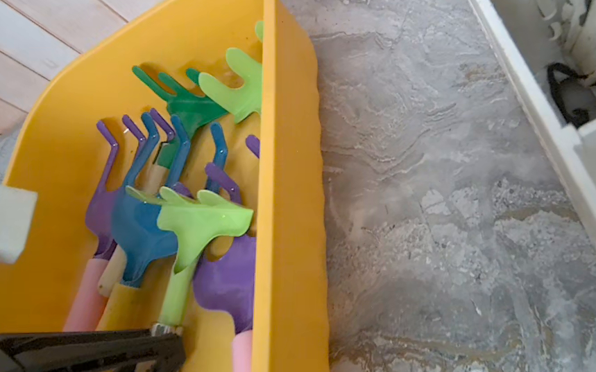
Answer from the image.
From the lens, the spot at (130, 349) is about 27 cm away.
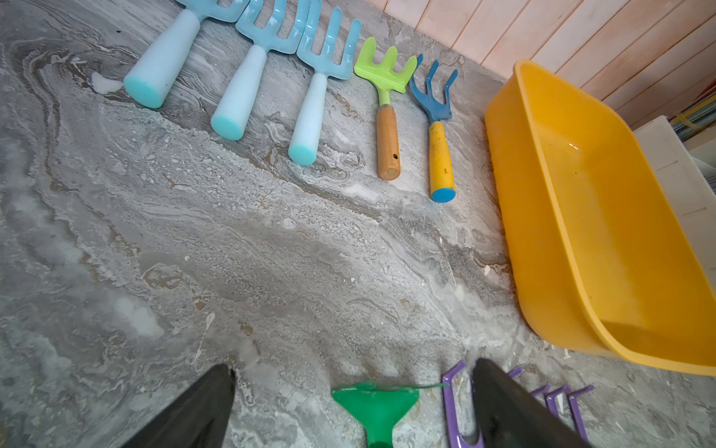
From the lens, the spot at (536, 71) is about 34 cm away.
